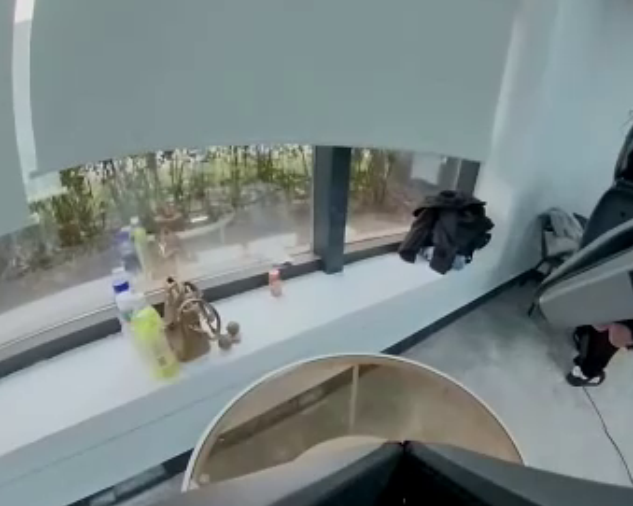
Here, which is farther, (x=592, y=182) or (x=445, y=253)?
(x=592, y=182)

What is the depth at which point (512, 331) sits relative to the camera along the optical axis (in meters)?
1.39

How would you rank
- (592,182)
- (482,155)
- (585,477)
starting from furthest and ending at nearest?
(592,182)
(482,155)
(585,477)

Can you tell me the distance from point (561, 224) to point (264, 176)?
6.460ft

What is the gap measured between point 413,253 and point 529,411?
95.7 cm

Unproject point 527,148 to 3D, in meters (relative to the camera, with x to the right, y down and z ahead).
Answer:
(1.070, -0.622, 1.224)

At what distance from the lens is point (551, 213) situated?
162.3 centimetres

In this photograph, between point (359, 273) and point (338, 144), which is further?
point (359, 273)

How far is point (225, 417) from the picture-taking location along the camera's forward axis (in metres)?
0.53

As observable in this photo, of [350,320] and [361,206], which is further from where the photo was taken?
[361,206]

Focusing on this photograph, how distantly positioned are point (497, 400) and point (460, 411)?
2.374ft

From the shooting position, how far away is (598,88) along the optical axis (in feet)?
4.43

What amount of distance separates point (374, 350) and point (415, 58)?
1.19 m

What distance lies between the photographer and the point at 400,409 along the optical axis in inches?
23.44

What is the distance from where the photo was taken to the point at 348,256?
128.5 centimetres

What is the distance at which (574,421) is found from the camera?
76.8 cm

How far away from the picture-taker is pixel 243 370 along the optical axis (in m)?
0.80

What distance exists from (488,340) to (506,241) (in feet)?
2.14

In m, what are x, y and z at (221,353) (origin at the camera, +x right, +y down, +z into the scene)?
(-0.281, 0.275, 0.789)

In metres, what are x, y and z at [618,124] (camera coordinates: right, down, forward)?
(2.103, -1.135, 1.296)

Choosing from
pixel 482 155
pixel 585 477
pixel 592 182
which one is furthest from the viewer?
pixel 592 182

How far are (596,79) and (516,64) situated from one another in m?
0.96

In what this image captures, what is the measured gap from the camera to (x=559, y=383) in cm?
97.7
